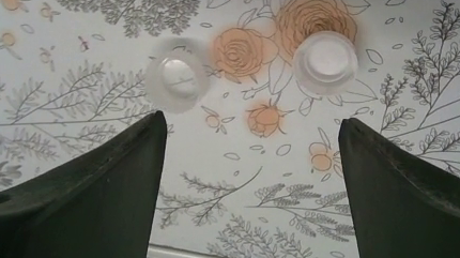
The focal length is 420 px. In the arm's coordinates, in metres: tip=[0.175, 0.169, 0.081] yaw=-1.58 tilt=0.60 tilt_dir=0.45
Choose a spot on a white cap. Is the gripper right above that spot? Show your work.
White cap: pixel (324, 61)
Spot straight below the gripper: (289, 71)
Error right in the picture ≈ 0.017 m
Error up in the picture ≈ 0.007 m
Picture right, in the arm's axes = (cos(yaw), sin(yaw)) = (cos(-1.58), sin(-1.58)) = (-0.009, -1.000)
Picture up, in the arm's axes = (-sin(yaw), cos(yaw)) = (1.000, -0.009)
Move = error right · picture right + error up · picture up = 0.017 · (-0.009, -1.000) + 0.007 · (1.000, -0.009) = (0.007, -0.017) m
New position = tip + move = (0.175, 0.169) + (0.007, -0.017) = (0.182, 0.152) m
Length of the move = √(0.007² + (-0.017)²) = 0.018 m
Lined up (within 0.02 m)? 0.018 < 0.02, so yes
